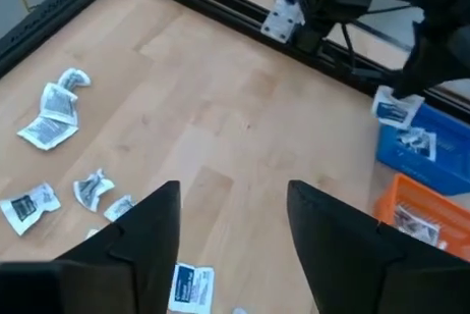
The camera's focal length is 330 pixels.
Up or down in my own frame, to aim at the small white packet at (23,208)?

Down from the camera's view.

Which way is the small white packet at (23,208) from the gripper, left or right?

Left, judging by the image.

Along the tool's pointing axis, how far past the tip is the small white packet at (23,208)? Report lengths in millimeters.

213 mm along the approach axis.

